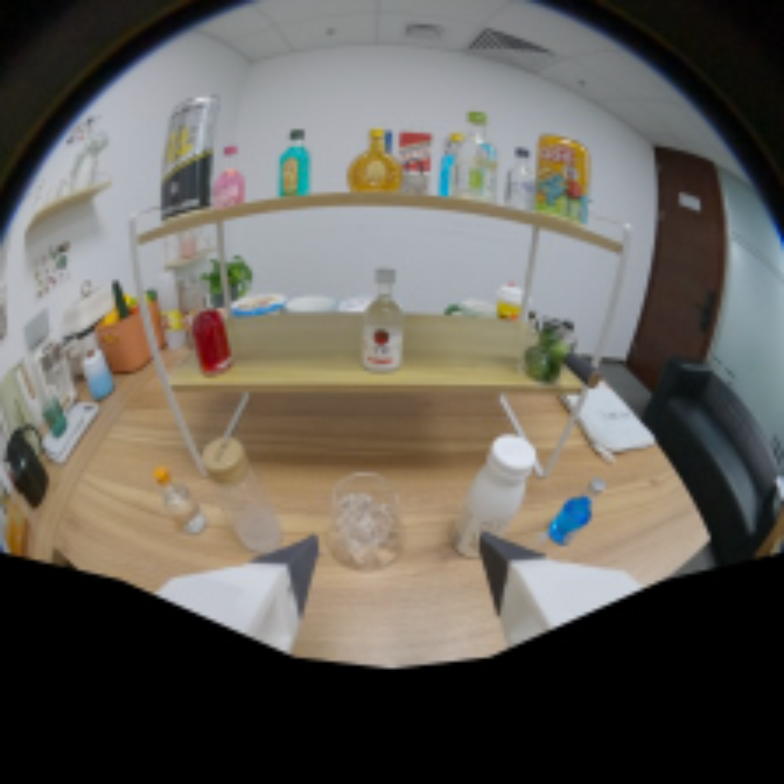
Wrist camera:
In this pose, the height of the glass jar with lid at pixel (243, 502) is 14 cm.
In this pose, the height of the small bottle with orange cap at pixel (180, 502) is 10 cm.
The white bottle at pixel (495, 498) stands 15 cm high.
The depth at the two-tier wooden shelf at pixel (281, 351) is 34 cm.
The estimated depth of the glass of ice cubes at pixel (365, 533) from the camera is 26 cm.
